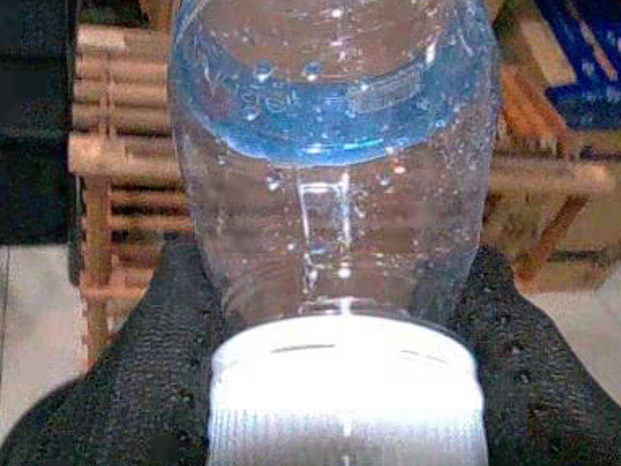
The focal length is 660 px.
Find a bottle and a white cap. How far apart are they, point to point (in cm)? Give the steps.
Bottle: at (333, 72), depth: about 8.1 cm
White cap: at (347, 418), depth: about 6.1 cm
Gap across the image: about 3.6 cm
Depth gap = 8.1 - 6.1 = 2.0 cm
Straight-line distance = sqrt(gap across the image^2 + depth gap^2) = sqrt(3.6^2 + 2.0^2) = 4.1 cm
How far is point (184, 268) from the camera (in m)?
0.081
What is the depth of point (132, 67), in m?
0.703
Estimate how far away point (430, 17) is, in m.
0.085
